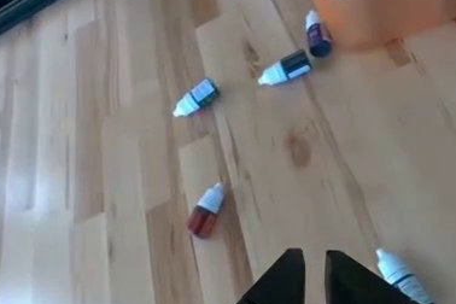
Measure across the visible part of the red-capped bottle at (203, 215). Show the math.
Real size ≈ 4.7 cm
Edge pixels: (194, 235), (220, 184)
Apparent size = √((220 − 194)² + (235 − 184)²) = 57 px
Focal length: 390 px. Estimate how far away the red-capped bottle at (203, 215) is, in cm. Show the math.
Depth = focal length × real size / apparent size = 390 × 4.7 / 57 = 32.2 cm
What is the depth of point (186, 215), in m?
0.336
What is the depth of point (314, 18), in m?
0.348
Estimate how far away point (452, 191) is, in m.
0.266
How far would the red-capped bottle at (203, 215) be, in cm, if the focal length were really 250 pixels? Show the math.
Depth = focal length × real size / apparent size = 250 × 4.7 / 57 = 20.6 cm
